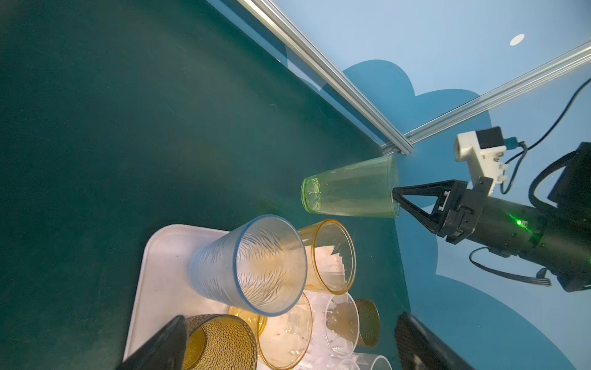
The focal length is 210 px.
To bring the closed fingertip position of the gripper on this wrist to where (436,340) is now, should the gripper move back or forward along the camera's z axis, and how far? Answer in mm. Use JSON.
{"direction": "back", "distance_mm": 19}

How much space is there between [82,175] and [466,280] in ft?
2.908

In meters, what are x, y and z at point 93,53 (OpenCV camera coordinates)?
(-0.239, -0.171, 0.250)

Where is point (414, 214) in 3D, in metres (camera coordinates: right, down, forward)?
(0.174, 0.014, 0.291)

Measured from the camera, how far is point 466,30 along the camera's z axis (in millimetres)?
459

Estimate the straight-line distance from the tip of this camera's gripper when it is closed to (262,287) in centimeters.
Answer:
15.4

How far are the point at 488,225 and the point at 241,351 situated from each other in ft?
0.983

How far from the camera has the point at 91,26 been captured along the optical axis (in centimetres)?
25.6

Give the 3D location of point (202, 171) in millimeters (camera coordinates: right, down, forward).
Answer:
(-132, -44, 306)

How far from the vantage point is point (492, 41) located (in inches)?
18.94

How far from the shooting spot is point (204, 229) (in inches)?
11.04

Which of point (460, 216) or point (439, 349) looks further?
point (460, 216)

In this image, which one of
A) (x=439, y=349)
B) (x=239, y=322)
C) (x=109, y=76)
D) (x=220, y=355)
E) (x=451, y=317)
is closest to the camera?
(x=439, y=349)

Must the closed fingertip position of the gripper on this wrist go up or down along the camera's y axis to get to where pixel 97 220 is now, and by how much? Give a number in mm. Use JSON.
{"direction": "up", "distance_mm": 36}

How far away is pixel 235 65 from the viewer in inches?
15.89

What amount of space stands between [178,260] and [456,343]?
2.623 feet

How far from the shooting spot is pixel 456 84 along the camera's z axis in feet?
1.949

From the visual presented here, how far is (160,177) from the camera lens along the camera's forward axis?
266 millimetres

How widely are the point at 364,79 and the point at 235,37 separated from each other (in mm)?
354

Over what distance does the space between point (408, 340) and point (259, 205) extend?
301 millimetres

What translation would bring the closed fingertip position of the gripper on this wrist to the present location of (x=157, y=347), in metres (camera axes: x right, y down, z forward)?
(-0.046, -0.004, -0.022)

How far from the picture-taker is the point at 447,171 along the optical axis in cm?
69.2

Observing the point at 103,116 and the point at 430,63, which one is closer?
the point at 103,116

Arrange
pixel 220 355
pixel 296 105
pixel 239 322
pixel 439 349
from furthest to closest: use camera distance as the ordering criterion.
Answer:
1. pixel 296 105
2. pixel 220 355
3. pixel 239 322
4. pixel 439 349

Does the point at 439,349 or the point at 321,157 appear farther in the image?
the point at 321,157

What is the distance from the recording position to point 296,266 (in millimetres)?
218

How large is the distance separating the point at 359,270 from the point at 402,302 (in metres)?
0.235
